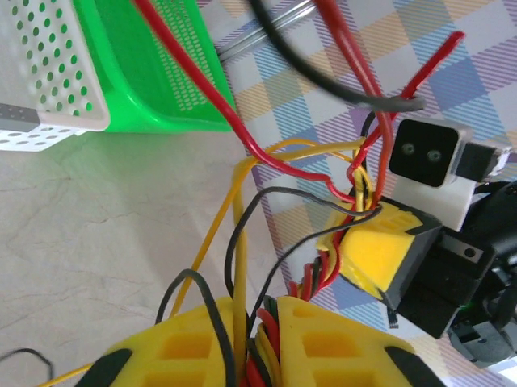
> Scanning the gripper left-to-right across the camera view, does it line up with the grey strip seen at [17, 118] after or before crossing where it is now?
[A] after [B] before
B
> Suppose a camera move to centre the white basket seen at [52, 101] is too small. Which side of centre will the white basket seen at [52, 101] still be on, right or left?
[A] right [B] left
B
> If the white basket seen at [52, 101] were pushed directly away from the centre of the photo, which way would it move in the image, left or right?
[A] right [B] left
B
